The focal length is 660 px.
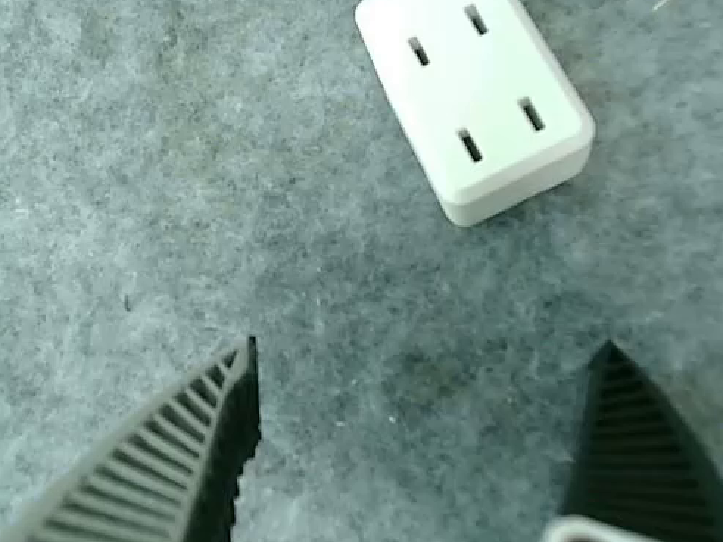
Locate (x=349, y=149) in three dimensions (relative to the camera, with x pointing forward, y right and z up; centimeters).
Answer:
(14.9, -0.3, 2.7)

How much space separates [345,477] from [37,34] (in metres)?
0.138

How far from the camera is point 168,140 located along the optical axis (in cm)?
15.9

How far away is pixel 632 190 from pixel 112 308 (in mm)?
119

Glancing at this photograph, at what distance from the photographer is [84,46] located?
16.7cm

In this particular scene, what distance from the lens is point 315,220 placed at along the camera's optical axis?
0.149 m

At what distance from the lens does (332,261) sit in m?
0.147

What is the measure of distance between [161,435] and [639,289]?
9.2cm

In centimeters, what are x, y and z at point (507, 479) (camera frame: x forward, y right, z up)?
(13.4, 2.8, -4.1)

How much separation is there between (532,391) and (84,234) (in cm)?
11.1

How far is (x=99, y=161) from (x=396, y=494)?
0.348 ft

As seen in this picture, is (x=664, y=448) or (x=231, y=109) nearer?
(x=664, y=448)

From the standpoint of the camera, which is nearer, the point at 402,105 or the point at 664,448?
the point at 664,448

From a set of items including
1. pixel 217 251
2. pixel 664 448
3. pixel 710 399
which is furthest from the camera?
pixel 217 251

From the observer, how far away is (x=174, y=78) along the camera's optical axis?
0.160 m

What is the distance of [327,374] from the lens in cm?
14.4

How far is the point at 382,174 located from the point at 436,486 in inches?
2.61

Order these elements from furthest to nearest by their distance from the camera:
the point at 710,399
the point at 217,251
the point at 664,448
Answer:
the point at 217,251 → the point at 710,399 → the point at 664,448

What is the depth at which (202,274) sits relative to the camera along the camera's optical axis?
15.4cm

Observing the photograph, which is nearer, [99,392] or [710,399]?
[710,399]

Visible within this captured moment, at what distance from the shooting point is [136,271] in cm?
15.8

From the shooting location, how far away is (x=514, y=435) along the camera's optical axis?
0.135 metres

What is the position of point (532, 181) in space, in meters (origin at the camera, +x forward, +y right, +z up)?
(0.125, 0.032, 0.017)
